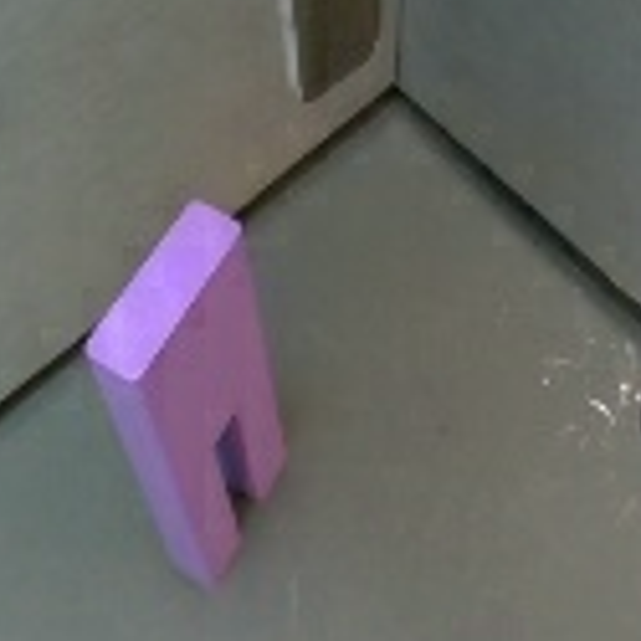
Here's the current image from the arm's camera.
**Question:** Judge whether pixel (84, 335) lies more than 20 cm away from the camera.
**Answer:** Yes

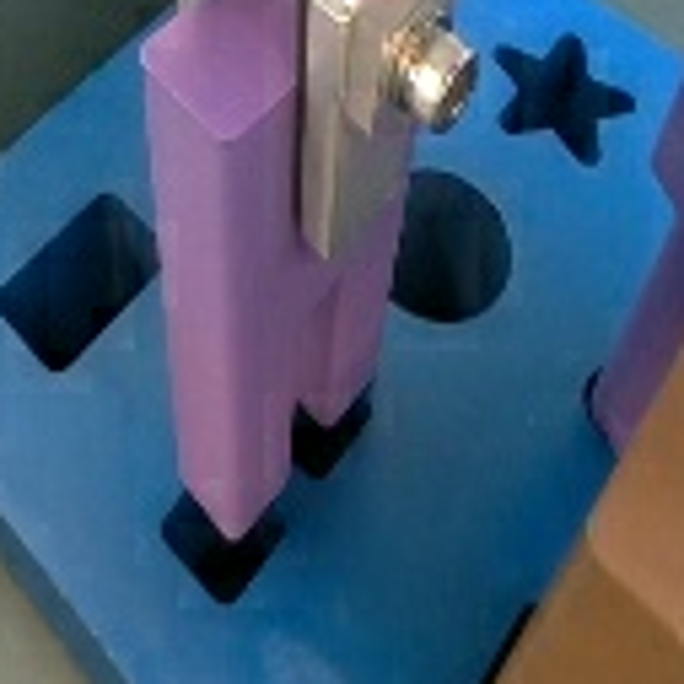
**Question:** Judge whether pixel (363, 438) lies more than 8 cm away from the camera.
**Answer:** Yes

